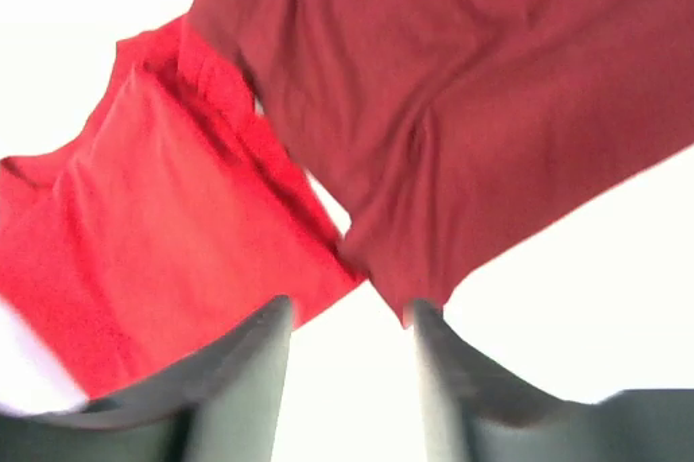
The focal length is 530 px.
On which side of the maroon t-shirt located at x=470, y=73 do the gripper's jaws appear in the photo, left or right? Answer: Left.
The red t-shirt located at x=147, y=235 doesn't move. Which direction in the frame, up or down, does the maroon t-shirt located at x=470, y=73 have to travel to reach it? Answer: Down.
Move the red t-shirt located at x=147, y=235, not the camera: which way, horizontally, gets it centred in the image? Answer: Right.
